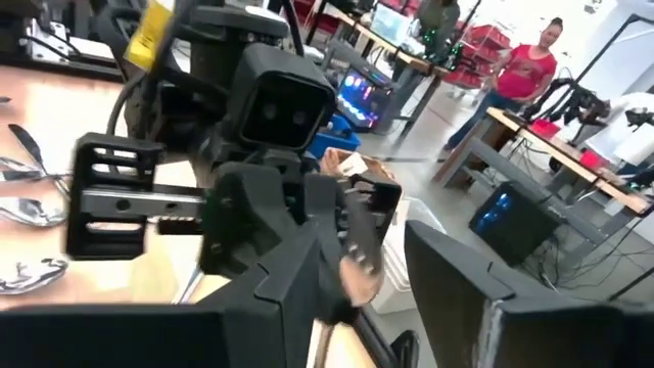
Question: Ignoring left-right and up-down, how far ahead of the fingers along the gripper's pointing direction is the spoon at (26, 211)?
1) 14.2 cm
2) 23.4 cm
Answer: 2

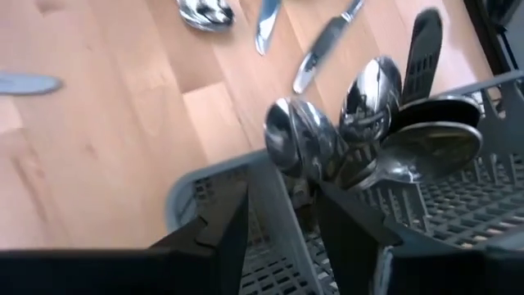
Question: Ignoring left-right and up-down, how far ahead of the fingers along the gripper's pointing direction is the slim shiny utensil at (19, 84)?
1) 30.8 cm
2) 7.0 cm
3) 14.7 cm
4) 3.4 cm
Answer: 3

